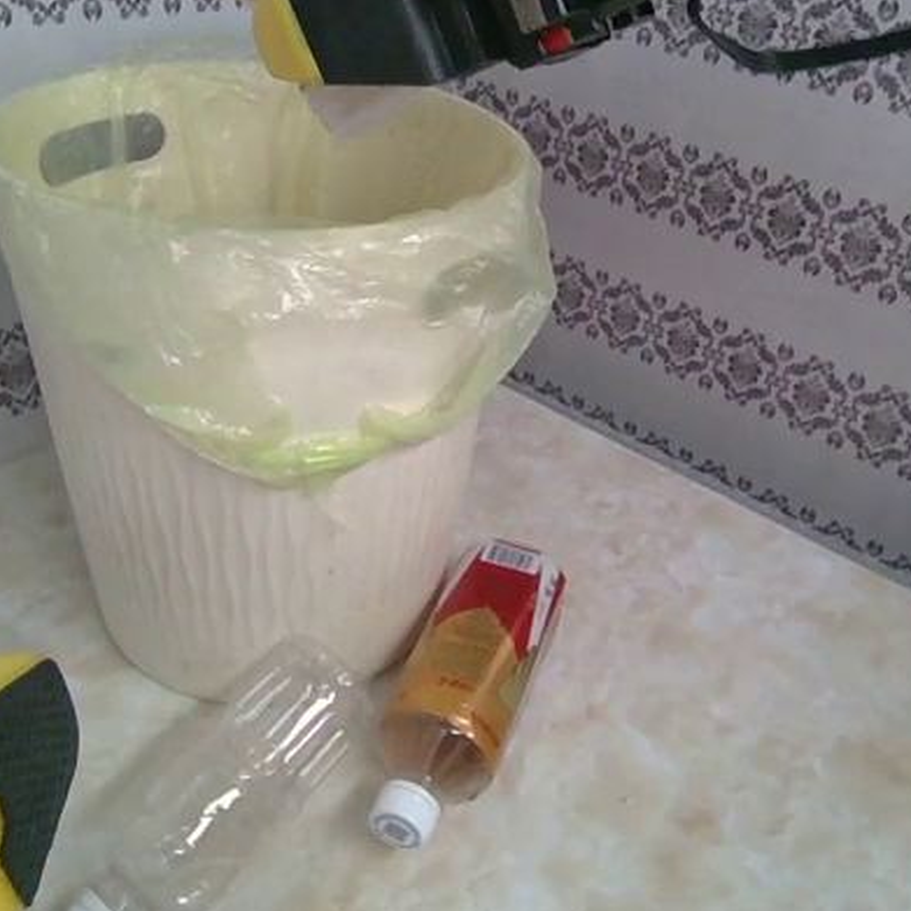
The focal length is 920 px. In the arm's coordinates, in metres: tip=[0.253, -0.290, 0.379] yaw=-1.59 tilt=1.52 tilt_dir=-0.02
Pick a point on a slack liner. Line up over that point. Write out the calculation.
Slack liner: pixel (371, 273)
Where the gripper would land: below the image
Offset right in the image ≈ -0.052 m
Offset up in the image ≈ 0.269 m
Image right, in the arm's axes = (cos(yaw), sin(yaw)) = (cos(-1.59), sin(-1.59)) = (-0.019, -1.000)
Image up, in the arm's axes = (-sin(yaw), cos(yaw)) = (1.000, -0.019)
Move = offset right × image right + offset up × image up = -0.052 × (-0.019, -1.000) + 0.269 × (1.000, -0.019) = (0.270, 0.047) m
New position = tip + move = (0.253, -0.290) + (0.270, 0.047) = (0.523, -0.243) m
Distance to move = √(0.270² + 0.047²) = 0.274 m
Lined up already (within 0.02 m)? 0.274 ≥ 0.02, so no
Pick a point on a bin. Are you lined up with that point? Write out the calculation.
Bin: pixel (229, 553)
Where the gripper would land: below the image
Offset right in the image ≈ -0.114 m
Offset up in the image ≈ 0.279 m
Image right, in the arm's axes = (cos(yaw), sin(yaw)) = (cos(-1.59), sin(-1.59)) = (-0.019, -1.000)
Image up, in the arm's axes = (-sin(yaw), cos(yaw)) = (1.000, -0.019)
Move = offset right × image right + offset up × image up = -0.114 × (-0.019, -1.000) + 0.279 × (1.000, -0.019) = (0.281, 0.109) m
New position = tip + move = (0.253, -0.290) + (0.281, 0.109) = (0.534, -0.181) m
Distance to move = √(0.281² + 0.109²) = 0.301 m
Lined up (within 0.02 m)? 0.301 ≥ 0.02, so no
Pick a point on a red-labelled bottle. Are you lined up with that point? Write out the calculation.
Red-labelled bottle: pixel (476, 658)
Where the gripper would land: below the image
Offset right in the image ≈ 0.013 m
Offset up in the image ≈ 0.286 m
Image right, in the arm's axes = (cos(yaw), sin(yaw)) = (cos(-1.59), sin(-1.59)) = (-0.019, -1.000)
Image up, in the arm's axes = (-sin(yaw), cos(yaw)) = (1.000, -0.019)
Move = offset right × image right + offset up × image up = 0.013 × (-0.019, -1.000) + 0.286 × (1.000, -0.019) = (0.286, -0.018) m
New position = tip + move = (0.253, -0.290) + (0.286, -0.018) = (0.539, -0.308) m
Distance to move = √(0.286² + (-0.018)²) = 0.287 m
Lined up (within 0.02 m)? 0.287 ≥ 0.02, so no
